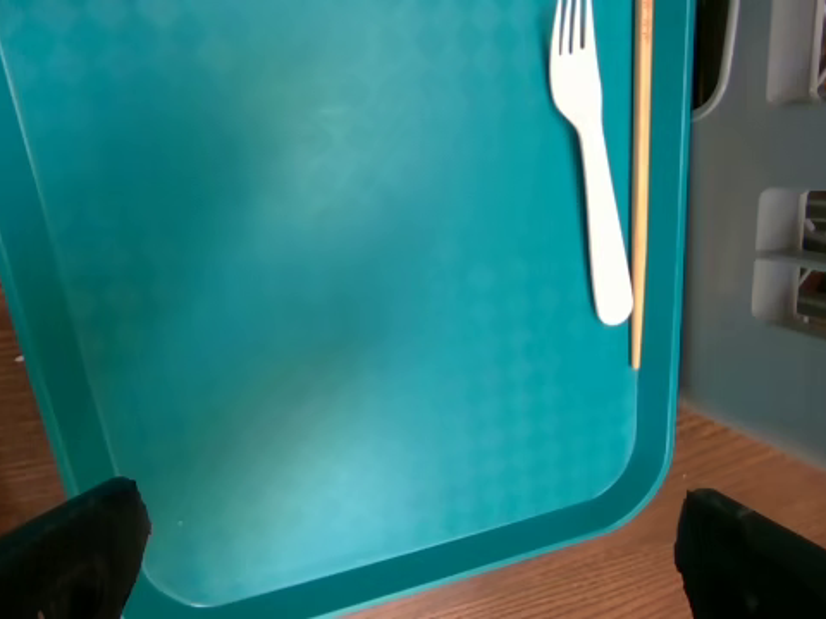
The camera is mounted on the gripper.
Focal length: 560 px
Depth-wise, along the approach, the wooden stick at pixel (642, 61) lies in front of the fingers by 219 mm.
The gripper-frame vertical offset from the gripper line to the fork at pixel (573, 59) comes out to 64 mm up.
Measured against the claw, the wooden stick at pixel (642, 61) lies right.
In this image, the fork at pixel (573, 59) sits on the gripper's right.
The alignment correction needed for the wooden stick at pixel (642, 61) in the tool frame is 109 mm right and 63 mm up.
